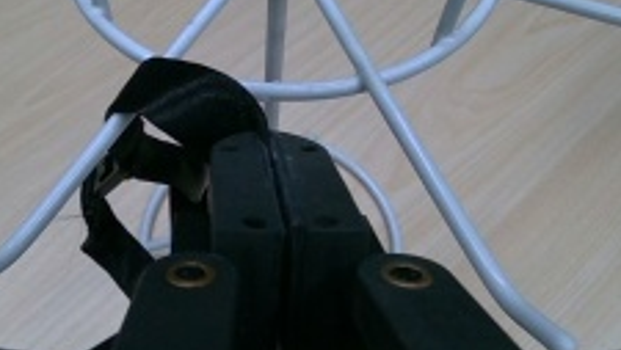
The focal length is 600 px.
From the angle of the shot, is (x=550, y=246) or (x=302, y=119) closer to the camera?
(x=550, y=246)

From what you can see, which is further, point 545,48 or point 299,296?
point 545,48

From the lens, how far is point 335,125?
1.188 ft

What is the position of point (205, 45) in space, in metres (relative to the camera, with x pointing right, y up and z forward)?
(-0.069, 0.084, 0.385)

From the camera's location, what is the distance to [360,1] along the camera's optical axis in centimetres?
41.7

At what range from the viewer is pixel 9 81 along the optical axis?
0.35 metres

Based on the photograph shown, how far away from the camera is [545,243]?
338 millimetres

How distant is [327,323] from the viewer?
0.09m

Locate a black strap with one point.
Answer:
[180, 108]

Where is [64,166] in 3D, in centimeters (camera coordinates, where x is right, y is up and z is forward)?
(-14.1, 0.5, 32.8)

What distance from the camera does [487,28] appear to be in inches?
16.42

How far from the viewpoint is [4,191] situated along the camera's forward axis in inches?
12.45

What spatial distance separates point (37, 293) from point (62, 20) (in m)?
0.19

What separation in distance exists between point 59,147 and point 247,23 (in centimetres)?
14.8

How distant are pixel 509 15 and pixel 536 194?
0.457ft

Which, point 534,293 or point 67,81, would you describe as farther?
point 67,81

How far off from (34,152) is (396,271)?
303mm

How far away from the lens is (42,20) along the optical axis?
15.08 inches
